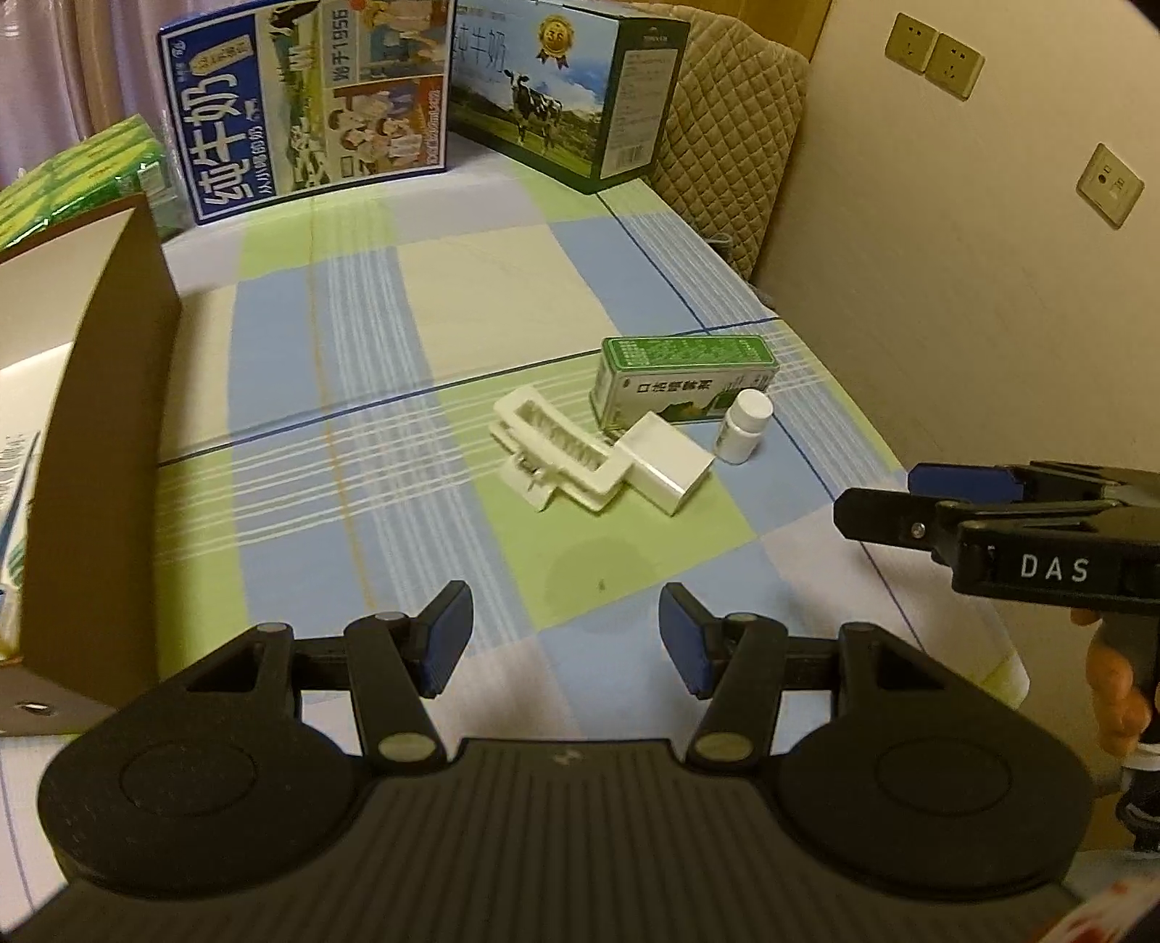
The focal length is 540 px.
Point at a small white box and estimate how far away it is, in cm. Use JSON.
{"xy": [671, 465], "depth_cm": 31.1}
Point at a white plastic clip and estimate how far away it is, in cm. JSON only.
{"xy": [555, 454], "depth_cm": 30.1}
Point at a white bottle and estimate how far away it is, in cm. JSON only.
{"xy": [744, 425], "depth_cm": 32.1}
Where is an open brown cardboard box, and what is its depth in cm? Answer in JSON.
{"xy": [109, 436], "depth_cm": 21.6}
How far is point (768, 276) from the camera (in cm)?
102.6
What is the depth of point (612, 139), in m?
0.483
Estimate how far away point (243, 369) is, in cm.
33.6
